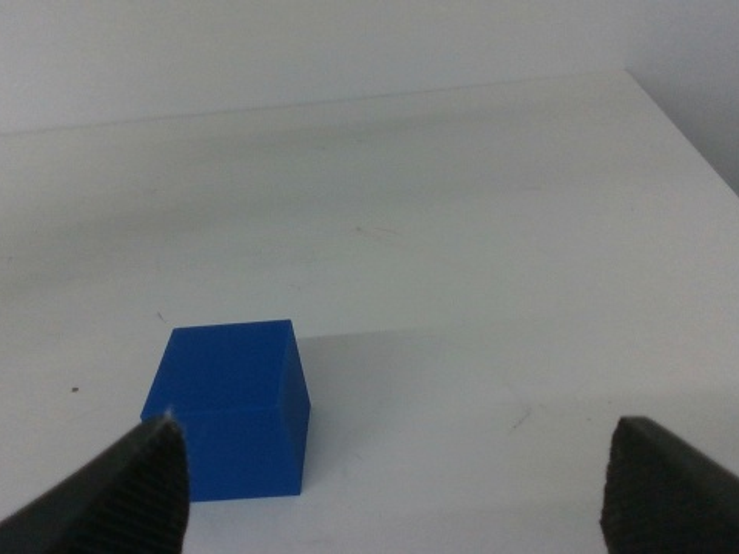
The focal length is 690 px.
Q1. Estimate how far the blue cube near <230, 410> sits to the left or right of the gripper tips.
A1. 5cm left to line up with the blue cube near <230, 410>.

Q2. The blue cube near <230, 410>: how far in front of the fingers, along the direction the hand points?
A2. 12cm.

